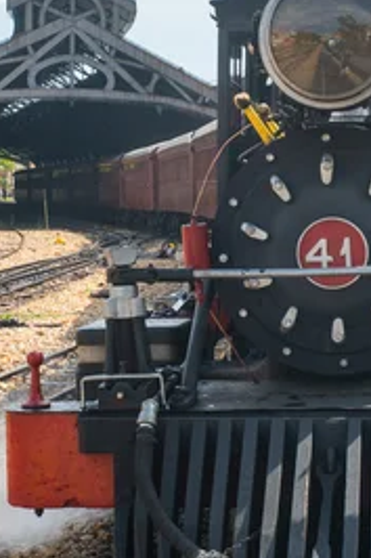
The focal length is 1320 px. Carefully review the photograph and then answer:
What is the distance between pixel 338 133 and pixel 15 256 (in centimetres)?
2394

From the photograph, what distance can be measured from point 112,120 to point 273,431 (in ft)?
138

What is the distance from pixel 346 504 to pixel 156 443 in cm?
76

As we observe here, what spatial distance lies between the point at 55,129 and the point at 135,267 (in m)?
46.2

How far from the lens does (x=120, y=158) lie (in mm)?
39473

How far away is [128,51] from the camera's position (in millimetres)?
36719

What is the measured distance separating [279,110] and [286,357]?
132cm

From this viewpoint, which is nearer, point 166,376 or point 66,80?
point 166,376

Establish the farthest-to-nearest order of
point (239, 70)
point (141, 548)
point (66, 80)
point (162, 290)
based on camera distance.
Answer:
point (66, 80), point (162, 290), point (239, 70), point (141, 548)

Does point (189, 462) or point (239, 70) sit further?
point (239, 70)

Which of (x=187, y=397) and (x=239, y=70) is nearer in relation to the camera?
(x=187, y=397)

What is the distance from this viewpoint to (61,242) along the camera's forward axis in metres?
34.0

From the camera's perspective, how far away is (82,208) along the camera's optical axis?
49093 mm

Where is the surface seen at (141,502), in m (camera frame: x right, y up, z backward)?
(-0.16, -0.83, -4.92)

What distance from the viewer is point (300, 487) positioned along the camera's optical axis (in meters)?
4.79

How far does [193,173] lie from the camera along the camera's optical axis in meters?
25.9

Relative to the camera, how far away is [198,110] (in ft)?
119

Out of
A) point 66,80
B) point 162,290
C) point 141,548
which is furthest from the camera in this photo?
point 66,80

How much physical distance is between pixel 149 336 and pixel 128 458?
1.19m

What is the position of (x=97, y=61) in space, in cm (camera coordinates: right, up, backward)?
(-247, 611, -3716)

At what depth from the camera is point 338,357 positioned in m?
5.38

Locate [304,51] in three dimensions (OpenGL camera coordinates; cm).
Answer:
(49, 93, -532)

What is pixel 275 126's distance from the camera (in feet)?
19.7
